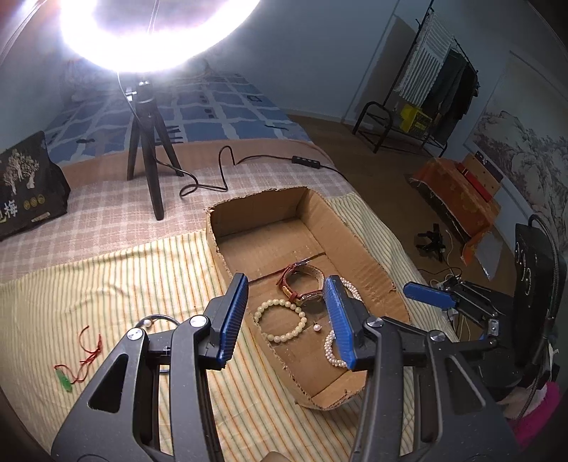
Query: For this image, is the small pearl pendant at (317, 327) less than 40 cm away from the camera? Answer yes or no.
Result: Yes
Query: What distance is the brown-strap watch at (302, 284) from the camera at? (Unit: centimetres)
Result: Somewhere near 28.8 cm.
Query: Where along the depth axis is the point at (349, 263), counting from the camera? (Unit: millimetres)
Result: 304 mm from the camera.
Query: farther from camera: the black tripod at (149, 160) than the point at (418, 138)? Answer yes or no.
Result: No
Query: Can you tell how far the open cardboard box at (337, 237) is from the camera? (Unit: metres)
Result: Approximately 0.314 m.
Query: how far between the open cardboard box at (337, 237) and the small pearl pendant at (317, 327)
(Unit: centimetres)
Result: roughly 13.3 cm
